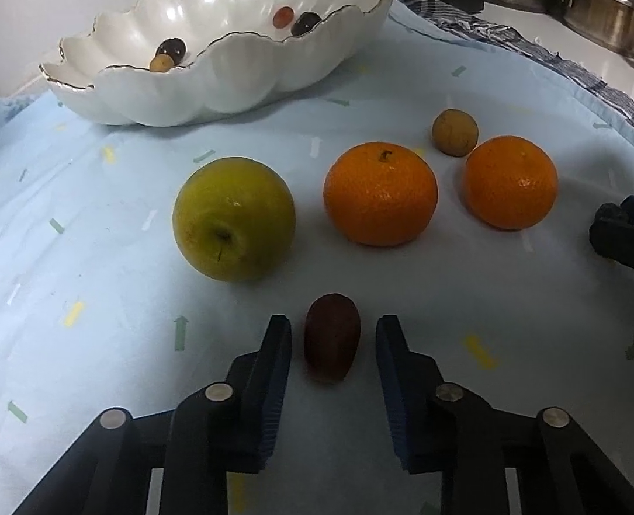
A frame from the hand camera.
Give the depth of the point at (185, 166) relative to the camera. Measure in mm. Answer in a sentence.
The distance from the camera to the point at (185, 166) is 190 mm.
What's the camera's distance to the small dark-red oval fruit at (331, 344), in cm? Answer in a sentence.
The camera sees the small dark-red oval fruit at (331, 344) at a depth of 11.4 cm.
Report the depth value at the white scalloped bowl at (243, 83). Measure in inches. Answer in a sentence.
Relative to the camera, the white scalloped bowl at (243, 83) sits at a depth of 6.6 in.
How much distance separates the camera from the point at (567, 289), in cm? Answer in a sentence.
Looking through the camera, the point at (567, 289) is about 12.5 cm away.
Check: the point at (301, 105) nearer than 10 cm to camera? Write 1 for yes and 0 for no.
0
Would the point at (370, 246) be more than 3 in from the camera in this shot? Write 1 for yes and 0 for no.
1
